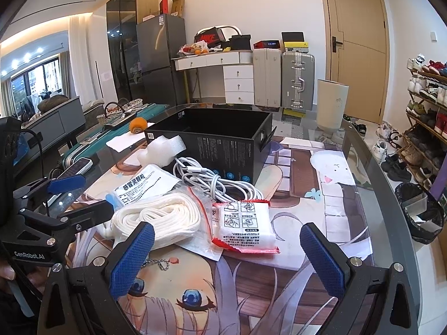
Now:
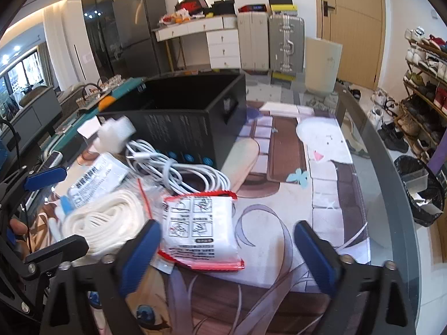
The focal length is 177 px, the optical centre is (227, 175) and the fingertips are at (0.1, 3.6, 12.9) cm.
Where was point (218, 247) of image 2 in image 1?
[262, 235]
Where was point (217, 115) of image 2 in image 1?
[256, 143]
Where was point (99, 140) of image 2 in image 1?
[146, 152]
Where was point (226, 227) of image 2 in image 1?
[267, 222]
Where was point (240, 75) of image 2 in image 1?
[269, 113]
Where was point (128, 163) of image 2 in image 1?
[177, 174]
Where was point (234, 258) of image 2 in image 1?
[272, 245]
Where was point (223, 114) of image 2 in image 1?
[259, 144]
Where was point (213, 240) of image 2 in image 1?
[258, 230]
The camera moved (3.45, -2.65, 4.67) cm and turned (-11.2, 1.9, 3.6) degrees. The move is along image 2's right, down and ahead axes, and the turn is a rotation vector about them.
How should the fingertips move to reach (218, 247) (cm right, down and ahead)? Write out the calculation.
Same point in image 1: (262, 235)
Lens distortion: small
With the camera's turn undone = (262, 235) rotated by (11.2, -1.9, -3.6) degrees = (257, 196)
Disparity in y = 196 - 247 = -51 px
Pixels from centre = 196 - 175 = 21 px
Depth = (focal length * move down - pixels from centre * move ahead) / disparity = (177 * (-2.65) - 21 * 4.67) / (-51) = (-469.05 - 98.07) / (-51) = -567.12 / (-51) = 11.1 cm
Right of the camera ≈ -0.6 cm
Down from the camera ≈ 4.8 cm
Offset = (right, down, depth) - fingertips = (-0.6, 4.8, 11.1) - (0.1, 3.6, 12.9) = (-0.7, 1.2, -1.8) cm
Would the fingertips close on that exact spot? yes
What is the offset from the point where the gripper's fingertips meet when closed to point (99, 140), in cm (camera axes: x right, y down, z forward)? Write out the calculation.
Same point in image 1: (146, 152)
Lens distortion: too large to triangulate
Estimated depth ≈ 18.9 cm
Right of the camera ≈ -17.3 cm
Down from the camera ≈ -4.8 cm
Offset = (right, down, depth) - fingertips = (-17.3, -4.8, 18.9) - (0.1, 3.6, 12.9) = (-17.4, -8.4, 6.0) cm
Would the fingertips close on that exact spot? no
